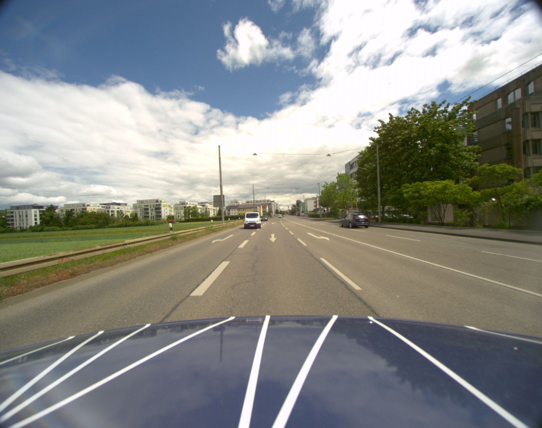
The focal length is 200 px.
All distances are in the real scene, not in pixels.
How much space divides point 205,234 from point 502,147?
3471 cm

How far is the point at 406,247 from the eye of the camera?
950 cm

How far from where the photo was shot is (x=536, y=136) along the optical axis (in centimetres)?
2250

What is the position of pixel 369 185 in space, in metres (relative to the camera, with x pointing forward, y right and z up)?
(33.83, 16.41, 4.73)

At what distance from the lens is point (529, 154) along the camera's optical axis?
22.5 metres

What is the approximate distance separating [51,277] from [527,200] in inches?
952

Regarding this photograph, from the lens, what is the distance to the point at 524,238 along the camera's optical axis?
32.4 ft

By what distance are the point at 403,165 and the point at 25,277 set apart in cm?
3003

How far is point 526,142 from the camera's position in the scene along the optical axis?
22787 mm

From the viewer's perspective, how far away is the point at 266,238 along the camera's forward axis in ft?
47.2

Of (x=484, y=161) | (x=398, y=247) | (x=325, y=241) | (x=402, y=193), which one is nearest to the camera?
(x=398, y=247)

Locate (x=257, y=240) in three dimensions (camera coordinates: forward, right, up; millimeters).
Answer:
(13422, -958, -1789)

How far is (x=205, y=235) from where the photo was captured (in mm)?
15151

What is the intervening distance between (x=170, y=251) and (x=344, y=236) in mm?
11182

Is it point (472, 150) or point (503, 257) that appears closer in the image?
point (503, 257)

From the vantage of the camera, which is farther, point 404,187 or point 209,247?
point 404,187

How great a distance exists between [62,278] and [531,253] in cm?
1517

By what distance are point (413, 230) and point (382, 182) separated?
13733 mm

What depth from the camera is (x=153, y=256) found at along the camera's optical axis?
806 centimetres

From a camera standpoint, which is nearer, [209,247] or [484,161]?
[209,247]

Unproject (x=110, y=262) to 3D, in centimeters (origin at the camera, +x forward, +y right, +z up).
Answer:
(640, -525, -159)

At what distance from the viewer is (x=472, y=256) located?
7232mm

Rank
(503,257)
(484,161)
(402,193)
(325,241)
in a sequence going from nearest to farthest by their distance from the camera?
(503,257)
(325,241)
(402,193)
(484,161)
